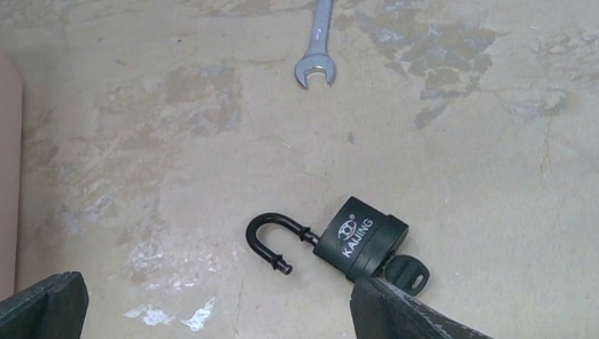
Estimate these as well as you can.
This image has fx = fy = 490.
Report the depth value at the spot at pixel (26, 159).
approximately 44.1 centimeters

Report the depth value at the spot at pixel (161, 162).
approximately 42.8 centimeters

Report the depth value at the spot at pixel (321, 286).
approximately 37.1 centimeters

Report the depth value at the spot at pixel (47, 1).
approximately 52.7 centimeters

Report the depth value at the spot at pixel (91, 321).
approximately 37.1 centimeters

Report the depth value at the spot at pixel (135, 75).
approximately 47.2 centimeters

